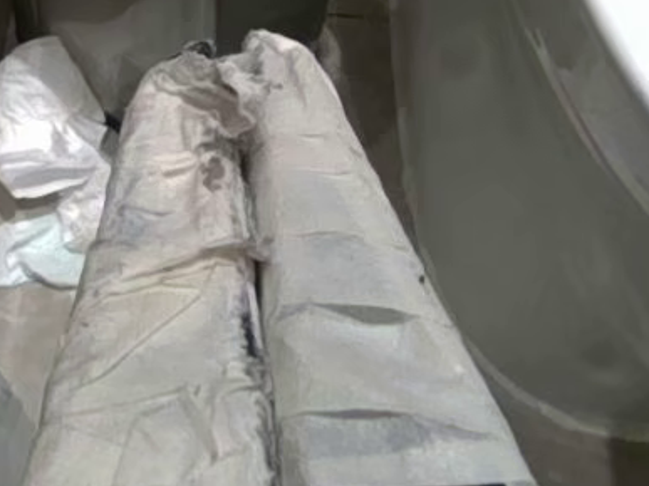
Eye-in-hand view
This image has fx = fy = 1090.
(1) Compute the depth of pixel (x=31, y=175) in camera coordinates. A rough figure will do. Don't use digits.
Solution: Seven hundred eighty millimetres
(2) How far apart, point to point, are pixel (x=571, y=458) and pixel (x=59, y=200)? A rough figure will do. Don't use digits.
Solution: Three hundred ninety-two millimetres
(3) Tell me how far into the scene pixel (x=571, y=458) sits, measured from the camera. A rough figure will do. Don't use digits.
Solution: Seven hundred eighty-four millimetres
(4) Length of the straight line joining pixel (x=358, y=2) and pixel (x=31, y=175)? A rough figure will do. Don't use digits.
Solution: Three hundred thirty-nine millimetres
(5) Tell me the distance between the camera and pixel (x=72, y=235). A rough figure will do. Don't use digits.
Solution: Seven hundred eighty millimetres
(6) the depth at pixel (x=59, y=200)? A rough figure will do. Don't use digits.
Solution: Seven hundred eighty-six millimetres
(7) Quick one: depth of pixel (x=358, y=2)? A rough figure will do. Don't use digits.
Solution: Nine hundred fifty-four millimetres
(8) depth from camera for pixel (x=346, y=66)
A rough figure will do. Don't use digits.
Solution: Nine hundred twenty-two millimetres
